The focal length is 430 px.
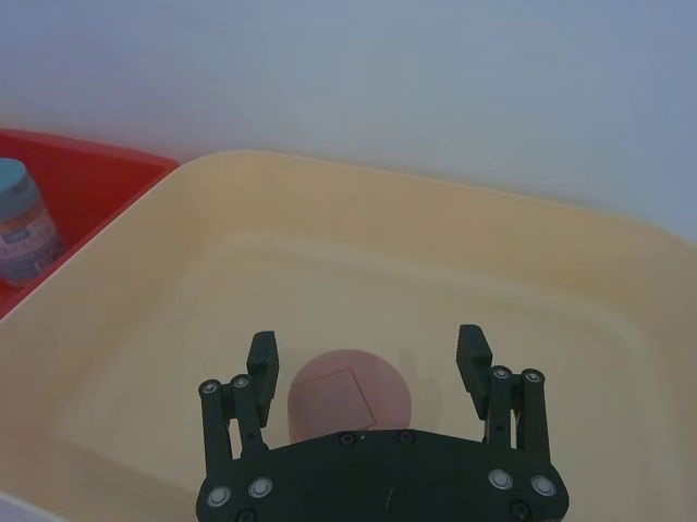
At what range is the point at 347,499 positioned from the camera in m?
0.099

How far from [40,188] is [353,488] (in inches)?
14.70

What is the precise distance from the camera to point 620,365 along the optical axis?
0.910 ft

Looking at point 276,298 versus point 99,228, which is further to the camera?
point 276,298

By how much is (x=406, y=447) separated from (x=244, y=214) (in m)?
0.265

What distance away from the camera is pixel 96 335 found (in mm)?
246

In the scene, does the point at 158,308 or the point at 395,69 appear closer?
the point at 395,69

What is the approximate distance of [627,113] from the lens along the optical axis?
246mm

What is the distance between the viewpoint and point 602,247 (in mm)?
279

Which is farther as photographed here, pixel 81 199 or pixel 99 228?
pixel 81 199

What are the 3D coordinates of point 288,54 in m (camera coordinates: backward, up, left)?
(-0.284, 0.138, 0.042)

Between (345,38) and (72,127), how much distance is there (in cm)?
27.3

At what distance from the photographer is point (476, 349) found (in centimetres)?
15.9

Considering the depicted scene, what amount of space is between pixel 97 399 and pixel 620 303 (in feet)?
1.120

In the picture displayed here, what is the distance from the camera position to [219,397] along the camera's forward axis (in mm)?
140

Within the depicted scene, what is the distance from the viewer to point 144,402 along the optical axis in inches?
9.85

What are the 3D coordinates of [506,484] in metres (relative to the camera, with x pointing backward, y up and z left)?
(-0.101, -0.054, -0.037)
